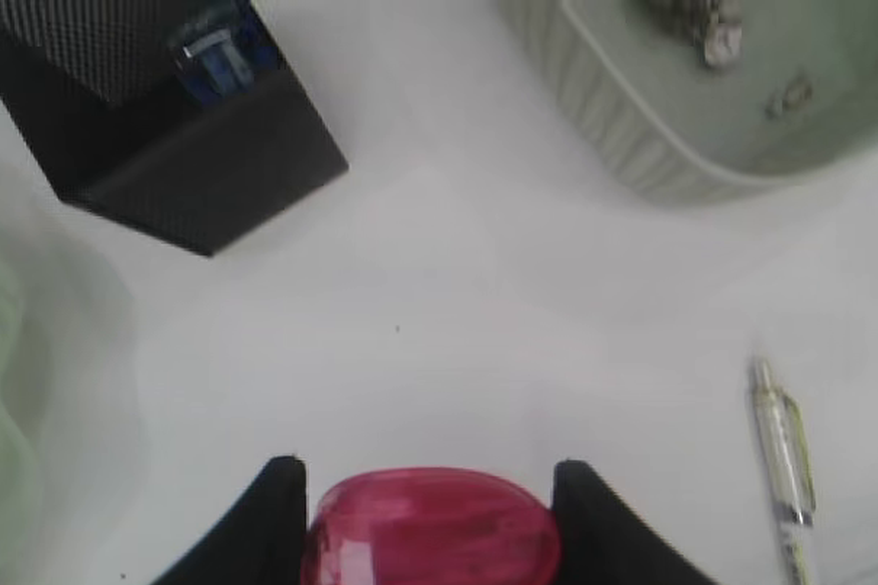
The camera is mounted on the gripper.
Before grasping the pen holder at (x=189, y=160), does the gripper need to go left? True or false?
True.
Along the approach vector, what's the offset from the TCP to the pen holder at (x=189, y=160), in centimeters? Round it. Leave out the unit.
11
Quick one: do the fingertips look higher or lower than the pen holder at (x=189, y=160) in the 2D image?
Lower.
